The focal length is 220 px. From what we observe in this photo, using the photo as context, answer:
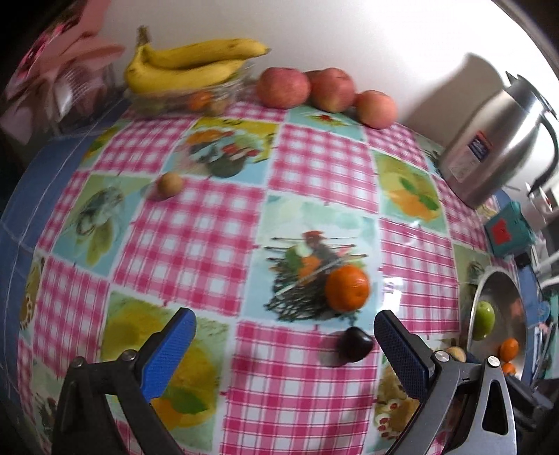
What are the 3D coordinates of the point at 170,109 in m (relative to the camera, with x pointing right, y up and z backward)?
(-0.164, 0.199, -0.234)

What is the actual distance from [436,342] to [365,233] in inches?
5.69

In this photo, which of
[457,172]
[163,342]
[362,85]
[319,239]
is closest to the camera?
[163,342]

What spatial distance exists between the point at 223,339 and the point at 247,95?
0.35m

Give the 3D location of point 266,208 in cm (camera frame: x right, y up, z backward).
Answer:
(-1.5, 3.5, -20.0)

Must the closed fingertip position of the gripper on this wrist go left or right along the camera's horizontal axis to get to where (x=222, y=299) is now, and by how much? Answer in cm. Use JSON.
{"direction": "left", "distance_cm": 4.7}

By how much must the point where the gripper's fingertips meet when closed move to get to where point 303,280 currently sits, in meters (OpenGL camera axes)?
(0.017, 0.006, -0.047)

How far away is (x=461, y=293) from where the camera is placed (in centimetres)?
19.6

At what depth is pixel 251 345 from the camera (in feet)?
0.49

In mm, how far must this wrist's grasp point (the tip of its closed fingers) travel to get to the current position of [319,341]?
58

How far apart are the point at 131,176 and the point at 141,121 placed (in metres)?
0.13

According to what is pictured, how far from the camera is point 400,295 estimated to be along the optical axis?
0.18 metres

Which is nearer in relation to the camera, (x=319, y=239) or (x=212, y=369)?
(x=212, y=369)

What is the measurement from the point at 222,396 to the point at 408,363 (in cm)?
13.3

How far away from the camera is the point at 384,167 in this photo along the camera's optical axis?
0.25 metres

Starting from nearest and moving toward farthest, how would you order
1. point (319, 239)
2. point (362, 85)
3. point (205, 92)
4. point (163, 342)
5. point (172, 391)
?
point (163, 342), point (172, 391), point (319, 239), point (205, 92), point (362, 85)

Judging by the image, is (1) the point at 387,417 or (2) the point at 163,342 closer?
(2) the point at 163,342

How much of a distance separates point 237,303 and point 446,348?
227mm

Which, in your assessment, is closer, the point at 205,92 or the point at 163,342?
the point at 163,342

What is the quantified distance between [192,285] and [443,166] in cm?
41.5

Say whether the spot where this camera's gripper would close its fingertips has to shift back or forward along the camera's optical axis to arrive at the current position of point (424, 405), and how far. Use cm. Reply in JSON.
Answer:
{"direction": "back", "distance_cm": 8.9}

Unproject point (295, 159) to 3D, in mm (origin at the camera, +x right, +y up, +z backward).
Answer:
(14, 98, -230)

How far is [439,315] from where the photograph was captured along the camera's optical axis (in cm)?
18.0

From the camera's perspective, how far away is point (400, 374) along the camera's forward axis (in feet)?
0.24

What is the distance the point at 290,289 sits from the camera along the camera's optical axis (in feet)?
0.57

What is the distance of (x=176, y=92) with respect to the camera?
202mm

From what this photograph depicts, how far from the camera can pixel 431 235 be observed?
0.22 meters
